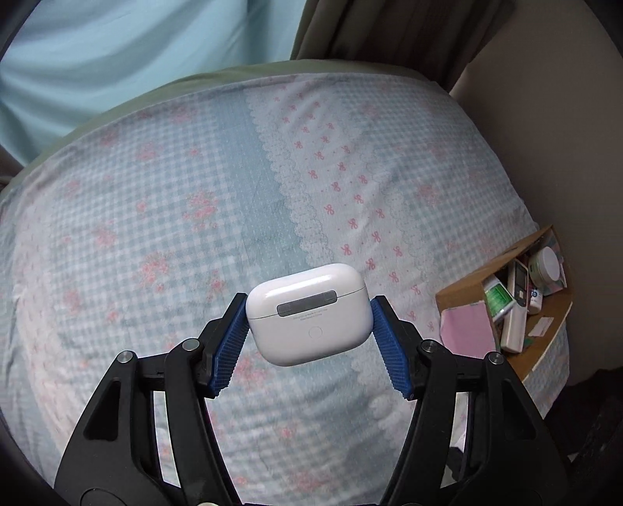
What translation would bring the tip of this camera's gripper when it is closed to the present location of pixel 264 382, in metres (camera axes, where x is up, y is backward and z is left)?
(-0.135, -0.115, 0.057)

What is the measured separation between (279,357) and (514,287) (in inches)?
15.23

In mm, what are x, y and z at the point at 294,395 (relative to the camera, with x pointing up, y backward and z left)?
(-188, -245, 21)

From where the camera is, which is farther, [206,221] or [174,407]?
[206,221]

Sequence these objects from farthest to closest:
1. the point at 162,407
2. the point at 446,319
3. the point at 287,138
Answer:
the point at 287,138, the point at 446,319, the point at 162,407

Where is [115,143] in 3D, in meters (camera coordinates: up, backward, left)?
(0.178, -0.310, 0.367)

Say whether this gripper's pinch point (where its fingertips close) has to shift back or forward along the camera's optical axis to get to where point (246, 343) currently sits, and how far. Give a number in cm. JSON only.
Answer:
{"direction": "forward", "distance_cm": 13.0}

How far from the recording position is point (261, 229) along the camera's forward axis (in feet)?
1.023

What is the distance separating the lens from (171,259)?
0.274 metres

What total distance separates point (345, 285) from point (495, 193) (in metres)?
0.528

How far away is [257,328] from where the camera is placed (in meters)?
0.099

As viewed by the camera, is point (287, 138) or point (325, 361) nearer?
point (325, 361)

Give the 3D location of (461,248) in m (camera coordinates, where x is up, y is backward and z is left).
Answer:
(-0.016, -0.356, -0.255)

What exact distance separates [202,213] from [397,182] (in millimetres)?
307

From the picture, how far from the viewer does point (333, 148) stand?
37.9 cm

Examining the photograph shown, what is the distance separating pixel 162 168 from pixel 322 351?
35.9 centimetres

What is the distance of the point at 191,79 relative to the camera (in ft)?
1.291

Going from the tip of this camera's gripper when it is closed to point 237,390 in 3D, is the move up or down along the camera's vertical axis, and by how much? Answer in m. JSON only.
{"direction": "down", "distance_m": 0.146}

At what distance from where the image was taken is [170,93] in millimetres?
367

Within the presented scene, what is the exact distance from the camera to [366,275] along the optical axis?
0.314 m

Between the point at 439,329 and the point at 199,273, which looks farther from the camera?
the point at 439,329

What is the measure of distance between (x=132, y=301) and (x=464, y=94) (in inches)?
42.65

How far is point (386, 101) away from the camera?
461 mm

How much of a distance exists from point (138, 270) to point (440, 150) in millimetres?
579

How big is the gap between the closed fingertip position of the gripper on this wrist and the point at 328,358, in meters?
0.179

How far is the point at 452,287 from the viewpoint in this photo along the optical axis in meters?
0.300

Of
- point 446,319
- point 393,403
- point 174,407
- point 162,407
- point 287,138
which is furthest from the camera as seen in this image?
point 287,138
